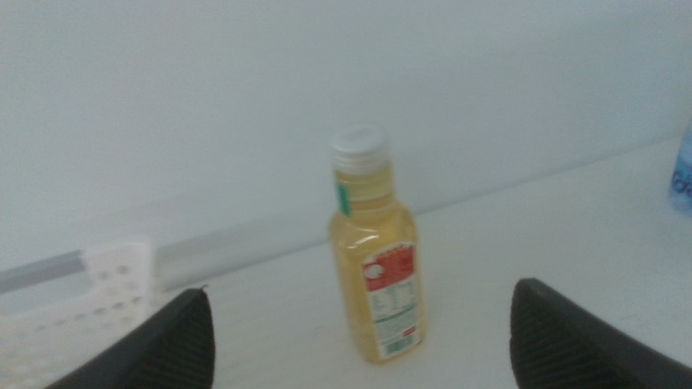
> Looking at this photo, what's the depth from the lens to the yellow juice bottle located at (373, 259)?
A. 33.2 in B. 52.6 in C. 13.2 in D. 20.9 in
C.
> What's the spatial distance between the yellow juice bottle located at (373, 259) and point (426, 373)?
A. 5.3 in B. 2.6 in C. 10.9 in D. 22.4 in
A.
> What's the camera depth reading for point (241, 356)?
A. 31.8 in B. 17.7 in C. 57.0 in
B.
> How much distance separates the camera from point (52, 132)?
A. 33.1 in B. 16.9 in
B.
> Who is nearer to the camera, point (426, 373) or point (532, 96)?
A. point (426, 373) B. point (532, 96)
A.
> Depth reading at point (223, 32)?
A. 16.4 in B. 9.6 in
A.
